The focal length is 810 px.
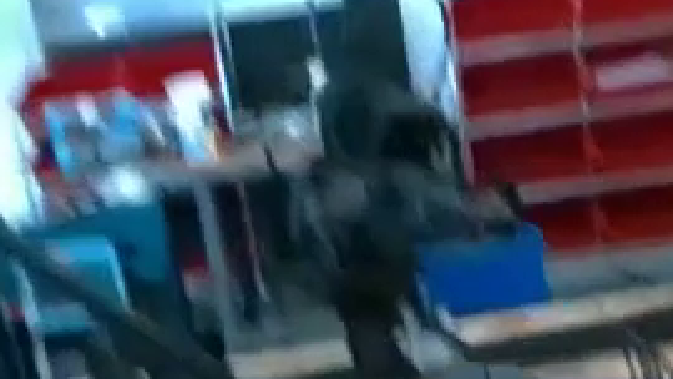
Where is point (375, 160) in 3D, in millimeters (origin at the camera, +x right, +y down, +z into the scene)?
(32, -22, 642)

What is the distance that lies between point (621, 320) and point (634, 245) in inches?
120.48

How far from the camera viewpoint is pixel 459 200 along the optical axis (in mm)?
653

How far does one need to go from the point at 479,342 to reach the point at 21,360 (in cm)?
44.4

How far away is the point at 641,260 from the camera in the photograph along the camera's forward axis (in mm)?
3653

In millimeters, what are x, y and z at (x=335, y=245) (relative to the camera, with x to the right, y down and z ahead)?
(1, 51, 718)

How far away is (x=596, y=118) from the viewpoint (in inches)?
143.83

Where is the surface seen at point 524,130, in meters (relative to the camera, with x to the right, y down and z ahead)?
(0.872, -0.265, 3.687)

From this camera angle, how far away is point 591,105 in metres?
3.67

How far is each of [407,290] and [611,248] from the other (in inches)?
124.23

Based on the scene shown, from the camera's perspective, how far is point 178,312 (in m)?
2.66

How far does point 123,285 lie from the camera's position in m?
2.55

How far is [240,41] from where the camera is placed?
4175mm

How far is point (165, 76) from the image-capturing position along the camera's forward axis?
426.4cm

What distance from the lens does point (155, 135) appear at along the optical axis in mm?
2778

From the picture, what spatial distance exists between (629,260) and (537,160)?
0.64 m
